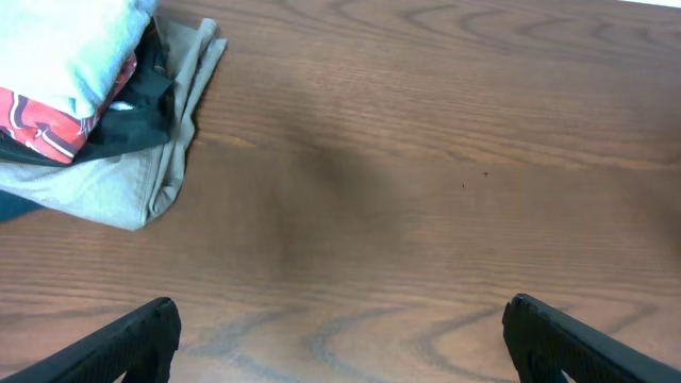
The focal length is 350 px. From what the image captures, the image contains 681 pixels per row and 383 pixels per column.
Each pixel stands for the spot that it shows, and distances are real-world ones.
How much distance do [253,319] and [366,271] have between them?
0.125 meters

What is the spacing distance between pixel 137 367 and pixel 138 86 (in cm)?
32.4

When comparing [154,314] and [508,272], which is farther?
[508,272]

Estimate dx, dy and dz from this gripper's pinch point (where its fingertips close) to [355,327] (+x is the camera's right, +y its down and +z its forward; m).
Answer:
(0.013, 0.104, 0.256)

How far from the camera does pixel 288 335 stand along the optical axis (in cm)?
33.9

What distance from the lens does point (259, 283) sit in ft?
1.161

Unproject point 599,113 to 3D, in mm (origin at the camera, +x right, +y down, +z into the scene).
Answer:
(379, -116, 507)

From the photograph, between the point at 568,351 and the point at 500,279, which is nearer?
the point at 568,351

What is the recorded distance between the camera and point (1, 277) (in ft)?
1.066

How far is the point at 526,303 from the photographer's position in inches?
3.42

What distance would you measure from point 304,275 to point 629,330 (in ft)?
1.220

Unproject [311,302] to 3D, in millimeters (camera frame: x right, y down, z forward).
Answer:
(-33, 114, 354)

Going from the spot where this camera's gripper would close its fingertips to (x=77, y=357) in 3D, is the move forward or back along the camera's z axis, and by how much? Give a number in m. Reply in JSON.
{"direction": "back", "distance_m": 0.035}

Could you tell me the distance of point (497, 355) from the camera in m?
0.358

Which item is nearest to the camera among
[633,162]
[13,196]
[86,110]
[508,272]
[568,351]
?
[568,351]

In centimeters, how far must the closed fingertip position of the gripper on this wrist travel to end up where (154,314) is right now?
4.6

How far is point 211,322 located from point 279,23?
15.73 inches

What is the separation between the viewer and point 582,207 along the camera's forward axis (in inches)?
17.34

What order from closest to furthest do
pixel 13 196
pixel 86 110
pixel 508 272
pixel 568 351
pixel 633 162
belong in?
pixel 568 351 < pixel 86 110 < pixel 13 196 < pixel 508 272 < pixel 633 162

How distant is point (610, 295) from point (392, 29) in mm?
451

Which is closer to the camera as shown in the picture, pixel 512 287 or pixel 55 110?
pixel 55 110

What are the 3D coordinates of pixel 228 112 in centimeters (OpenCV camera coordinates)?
(-14.2, -9.8, 42.4)

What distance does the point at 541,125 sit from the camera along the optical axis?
19.02 inches

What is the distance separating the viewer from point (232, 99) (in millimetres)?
432

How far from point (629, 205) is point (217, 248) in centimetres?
51.9

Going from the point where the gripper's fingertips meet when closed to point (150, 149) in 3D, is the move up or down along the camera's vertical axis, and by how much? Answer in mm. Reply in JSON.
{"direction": "up", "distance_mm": 75}

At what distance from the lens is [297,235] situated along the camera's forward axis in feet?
1.240
